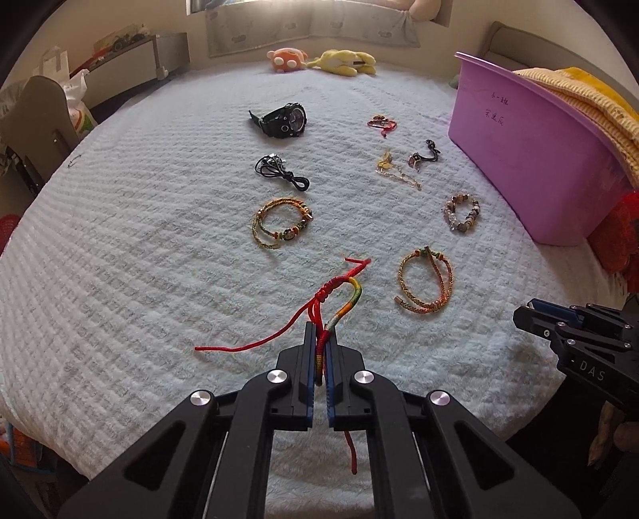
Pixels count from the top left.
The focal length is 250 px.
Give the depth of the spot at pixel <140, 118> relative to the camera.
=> 17.1in.
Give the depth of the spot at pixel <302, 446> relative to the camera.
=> 4.6in.
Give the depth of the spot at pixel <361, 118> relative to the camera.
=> 15.5in.
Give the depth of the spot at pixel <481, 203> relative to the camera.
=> 10.6in.
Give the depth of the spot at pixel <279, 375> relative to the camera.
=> 3.1in.
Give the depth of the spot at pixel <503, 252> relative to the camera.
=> 8.6in.
